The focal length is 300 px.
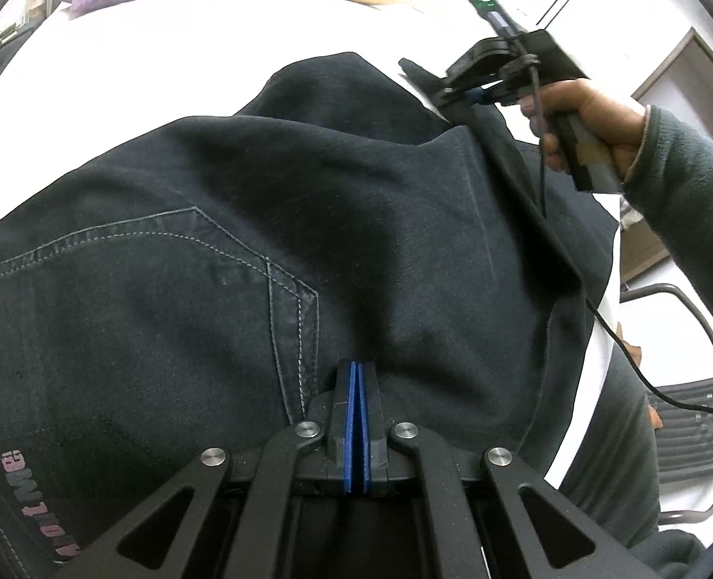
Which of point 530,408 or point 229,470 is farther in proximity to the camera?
point 530,408

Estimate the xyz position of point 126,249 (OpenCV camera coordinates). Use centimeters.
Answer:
(-9.8, -1.8, 10.0)

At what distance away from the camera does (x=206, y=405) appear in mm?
92

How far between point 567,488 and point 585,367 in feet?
0.303

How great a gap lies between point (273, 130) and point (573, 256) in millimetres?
280

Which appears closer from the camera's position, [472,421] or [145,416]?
[145,416]

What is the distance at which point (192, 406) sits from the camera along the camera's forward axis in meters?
0.090

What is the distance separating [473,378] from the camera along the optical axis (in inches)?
5.14

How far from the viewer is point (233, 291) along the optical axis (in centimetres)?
11.1

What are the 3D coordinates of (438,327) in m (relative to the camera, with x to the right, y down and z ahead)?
(0.036, 0.017, 0.129)

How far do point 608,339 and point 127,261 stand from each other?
1.120ft

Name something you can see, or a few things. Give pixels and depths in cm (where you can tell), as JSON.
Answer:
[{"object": "white bed", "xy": [118, 77]}, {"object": "stitched back pocket", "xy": [178, 291], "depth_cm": 10.2}, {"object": "dark chair", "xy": [695, 433]}]

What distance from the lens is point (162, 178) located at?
0.387 feet

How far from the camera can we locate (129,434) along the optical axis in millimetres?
75

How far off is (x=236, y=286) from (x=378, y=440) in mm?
78

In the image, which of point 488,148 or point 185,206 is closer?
point 185,206

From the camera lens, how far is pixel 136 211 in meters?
0.107

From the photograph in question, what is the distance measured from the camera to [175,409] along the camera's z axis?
0.087 meters
